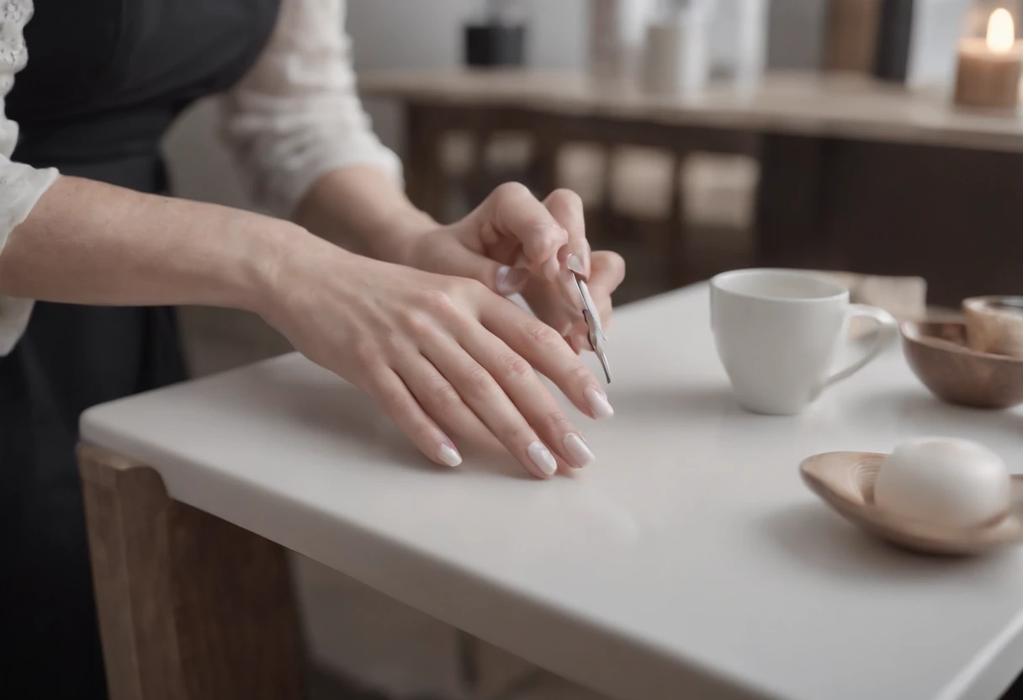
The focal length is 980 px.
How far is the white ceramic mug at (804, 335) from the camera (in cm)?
59.9
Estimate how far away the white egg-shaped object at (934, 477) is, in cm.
44.5
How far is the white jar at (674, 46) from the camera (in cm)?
192.6
